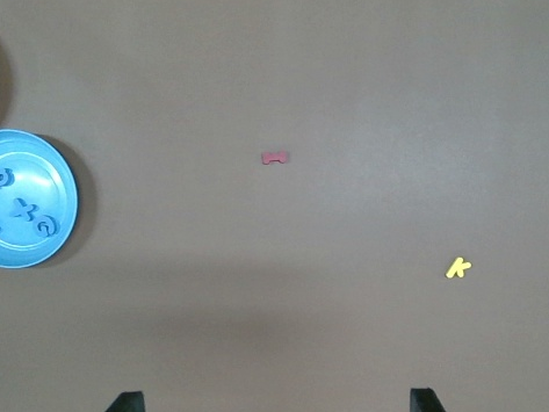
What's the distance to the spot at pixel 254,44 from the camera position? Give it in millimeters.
655 millimeters
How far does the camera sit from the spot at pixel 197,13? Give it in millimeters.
665 millimeters
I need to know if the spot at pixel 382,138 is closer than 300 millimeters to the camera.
no
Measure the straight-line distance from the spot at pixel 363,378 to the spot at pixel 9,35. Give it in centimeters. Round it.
72 centimeters
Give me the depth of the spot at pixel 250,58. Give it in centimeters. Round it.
66 centimeters
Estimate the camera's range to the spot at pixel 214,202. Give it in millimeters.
664 millimeters
